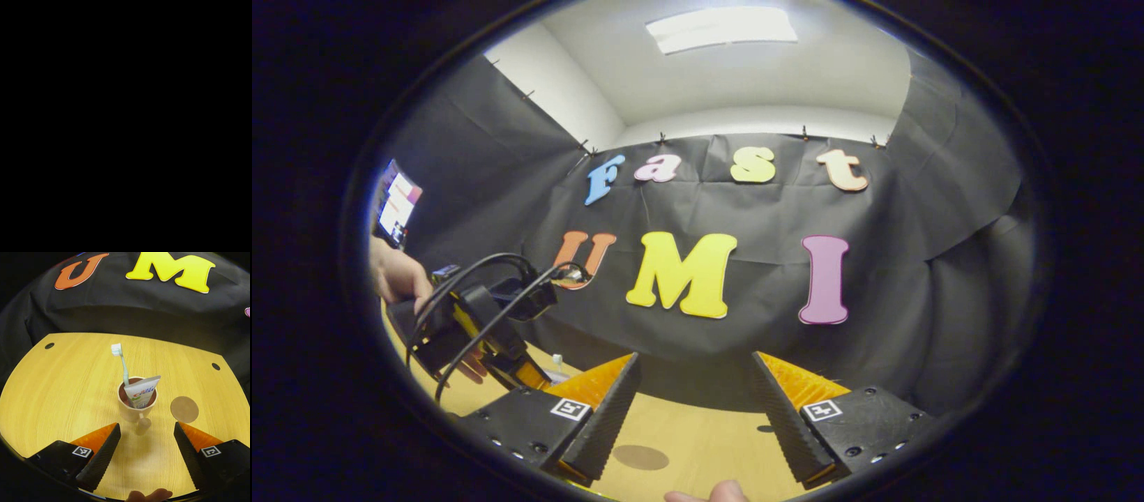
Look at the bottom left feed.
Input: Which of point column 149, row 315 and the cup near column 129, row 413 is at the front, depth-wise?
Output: cup near column 129, row 413
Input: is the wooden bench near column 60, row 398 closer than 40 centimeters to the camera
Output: Yes.
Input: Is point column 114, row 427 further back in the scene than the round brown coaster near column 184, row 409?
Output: No.
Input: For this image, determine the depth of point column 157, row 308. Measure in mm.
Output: 329
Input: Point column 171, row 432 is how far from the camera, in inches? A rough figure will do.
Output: 8
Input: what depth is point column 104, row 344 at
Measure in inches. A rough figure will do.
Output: 17
